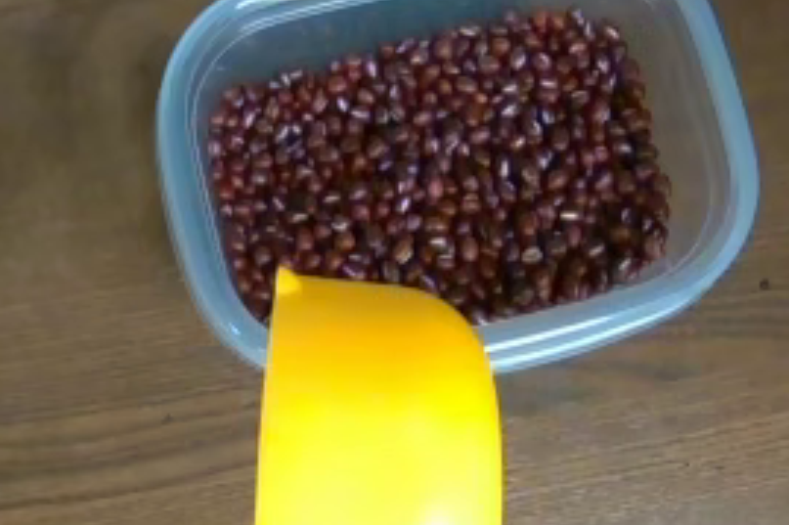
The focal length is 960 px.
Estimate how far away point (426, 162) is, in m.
0.292
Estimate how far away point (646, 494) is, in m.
0.325
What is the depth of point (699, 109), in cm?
27.2
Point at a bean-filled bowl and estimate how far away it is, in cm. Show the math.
Location: (450, 121)
Opposite edges: (168, 221), (738, 94)
Size in pixels = sqrt((738 - 168)^2 + (221 - 94)^2) = 584 px
Real size: about 16.3 cm
Distance = focal length * real size / size in pixels = 960 * 16.3 / 584 = 26.8 cm
